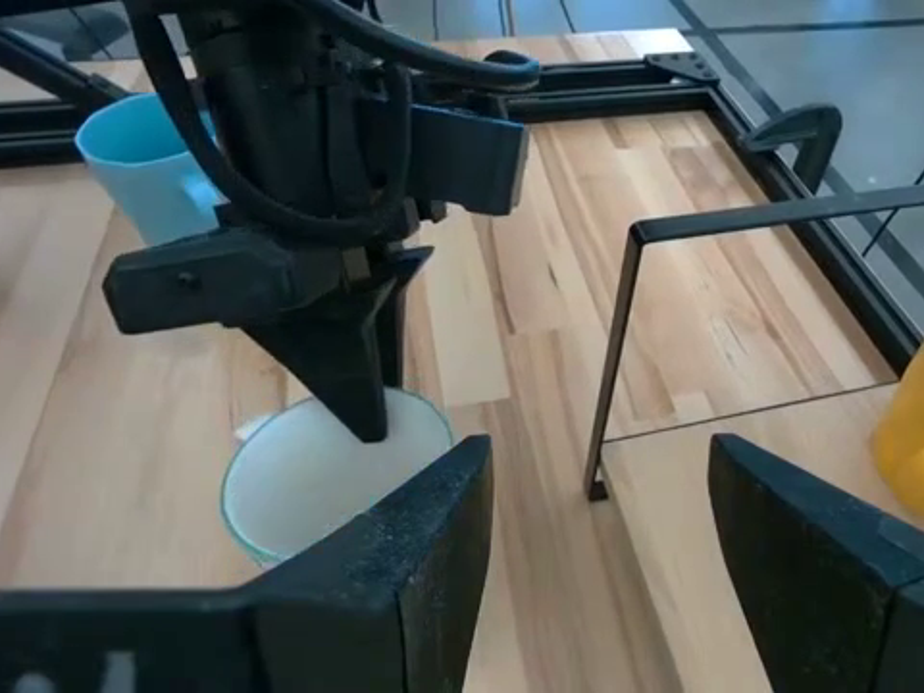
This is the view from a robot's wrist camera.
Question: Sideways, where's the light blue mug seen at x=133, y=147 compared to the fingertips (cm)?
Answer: left 29.1 cm

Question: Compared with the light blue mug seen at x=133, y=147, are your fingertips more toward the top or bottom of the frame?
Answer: bottom

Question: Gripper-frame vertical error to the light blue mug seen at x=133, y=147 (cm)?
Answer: up 3.9 cm

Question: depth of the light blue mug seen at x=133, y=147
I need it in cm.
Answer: 41.0 cm

